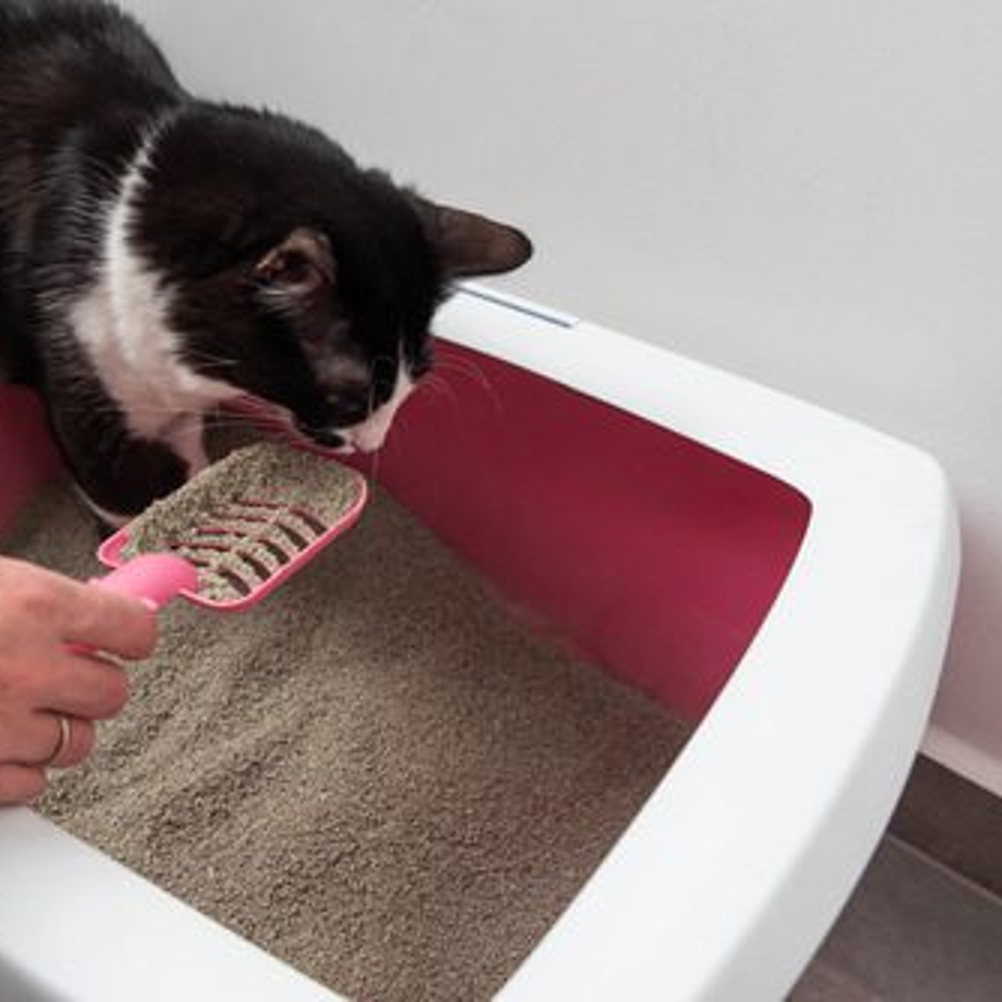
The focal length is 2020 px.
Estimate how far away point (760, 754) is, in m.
0.62
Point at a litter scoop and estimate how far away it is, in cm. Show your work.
Position in the image: (235, 529)
Endpoints: (100, 583), (364, 478)
Apparent size = √((364 − 100)² + (583 − 478)²) = 284 px
Real size ≈ 10.5 cm
Depth = focal length × real size / apparent size = 2020 × 10.5 / 284 = 74.7 cm
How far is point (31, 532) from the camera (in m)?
0.87
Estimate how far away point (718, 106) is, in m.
0.75
